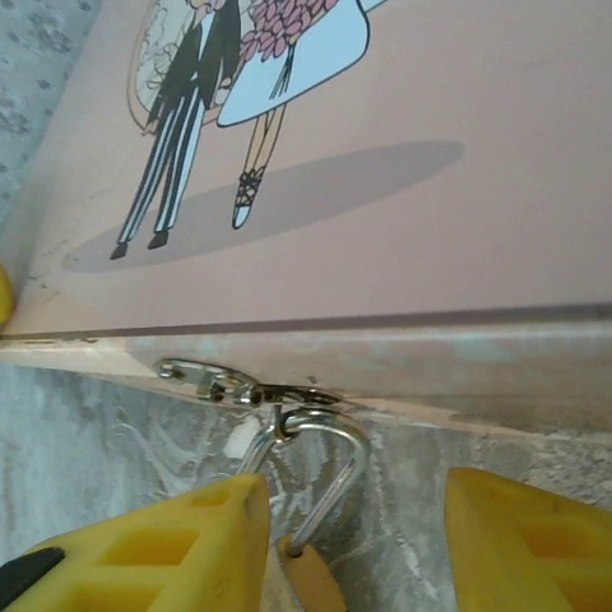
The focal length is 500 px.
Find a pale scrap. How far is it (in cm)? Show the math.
Location: (246, 440)
Edge pixels: (230, 457), (254, 416)
Size in pixels = √((254 − 230)² + (457 − 416)²) = 48 px
Physical size ≈ 1.8 cm
Depth = focal length × physical size / size in pixels = 500 × 1.8 / 48 = 18.8 cm
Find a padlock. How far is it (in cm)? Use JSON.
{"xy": [310, 578], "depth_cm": 14.2}
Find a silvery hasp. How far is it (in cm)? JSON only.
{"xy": [217, 380], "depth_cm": 9.1}
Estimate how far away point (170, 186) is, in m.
0.10
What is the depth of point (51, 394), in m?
0.30
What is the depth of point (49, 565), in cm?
6.1
